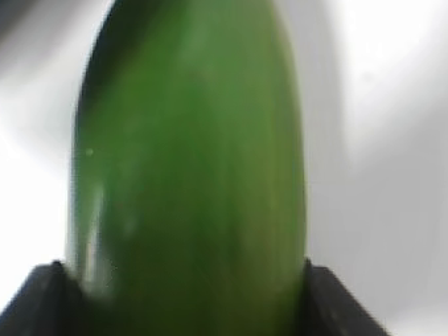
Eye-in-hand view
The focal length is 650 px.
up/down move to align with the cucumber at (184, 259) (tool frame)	Up: 2.3 centimetres
